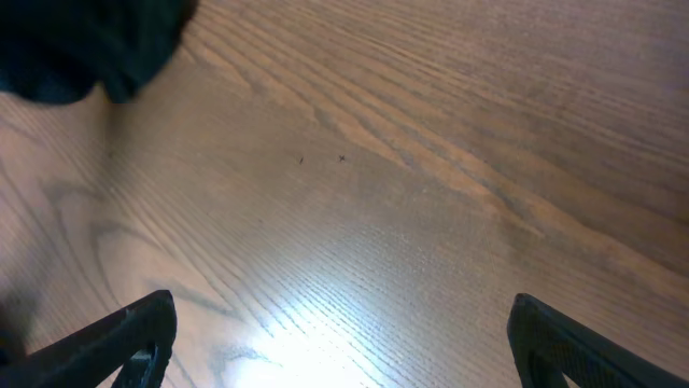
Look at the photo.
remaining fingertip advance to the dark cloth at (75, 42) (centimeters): 32.7
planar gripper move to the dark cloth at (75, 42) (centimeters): left: 28.5, then up: 6.3
